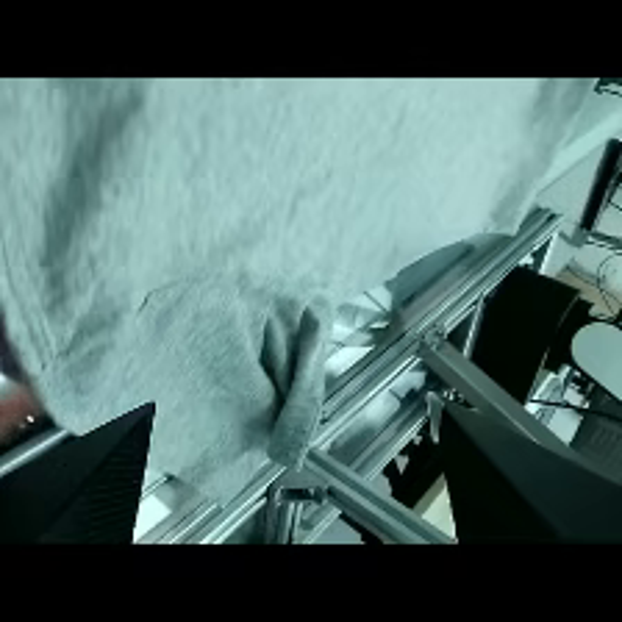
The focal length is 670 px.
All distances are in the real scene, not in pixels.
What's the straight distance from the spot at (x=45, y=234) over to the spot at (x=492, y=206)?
47.7 centimetres
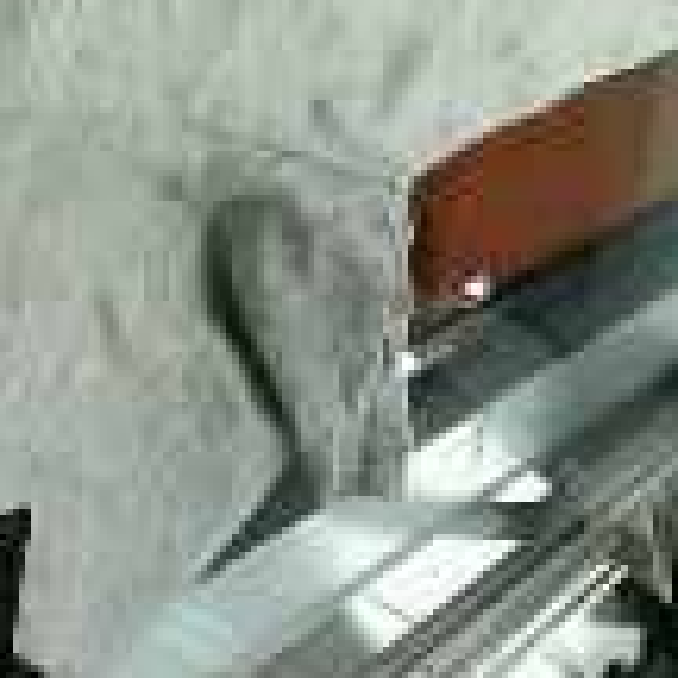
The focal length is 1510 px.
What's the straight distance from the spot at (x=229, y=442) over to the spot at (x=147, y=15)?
13.1 centimetres
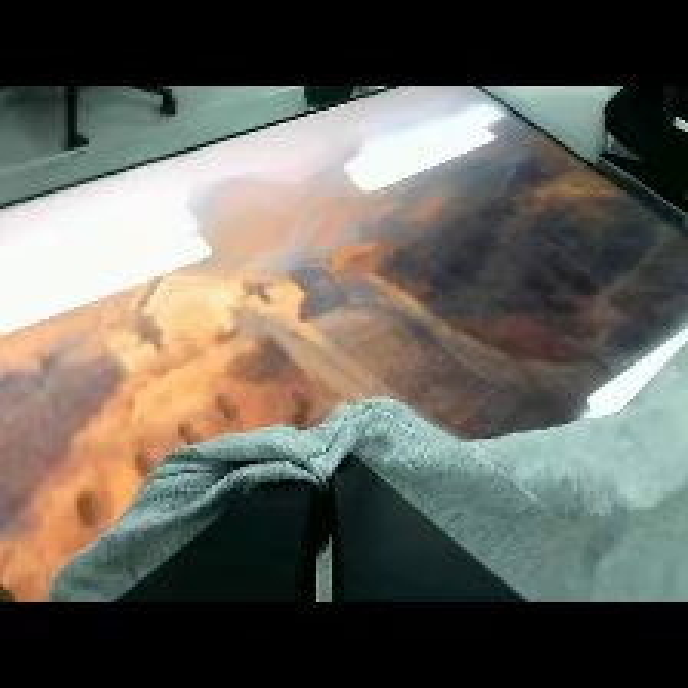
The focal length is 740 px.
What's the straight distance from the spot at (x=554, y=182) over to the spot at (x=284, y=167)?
43.6 centimetres
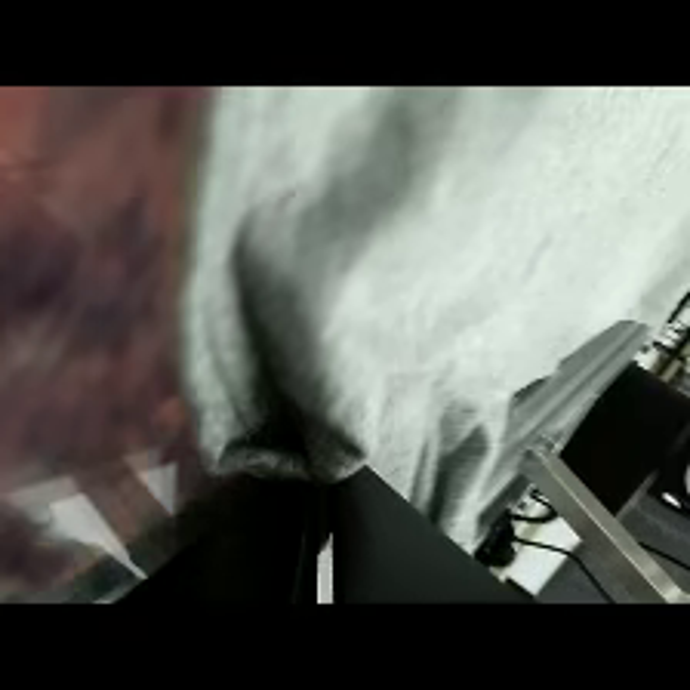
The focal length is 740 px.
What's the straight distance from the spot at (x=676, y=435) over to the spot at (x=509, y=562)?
18.2 centimetres
